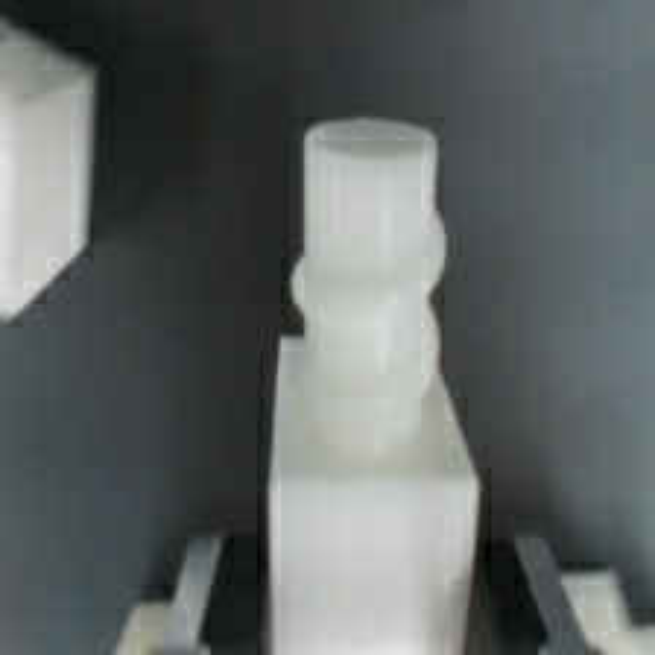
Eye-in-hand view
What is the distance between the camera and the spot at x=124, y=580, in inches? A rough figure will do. 7
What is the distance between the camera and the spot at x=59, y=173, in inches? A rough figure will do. 5
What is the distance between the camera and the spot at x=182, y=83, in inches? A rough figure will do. 5
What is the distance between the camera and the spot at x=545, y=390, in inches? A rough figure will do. 6
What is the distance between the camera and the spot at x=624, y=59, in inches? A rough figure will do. 5
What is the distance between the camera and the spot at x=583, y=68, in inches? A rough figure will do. 5
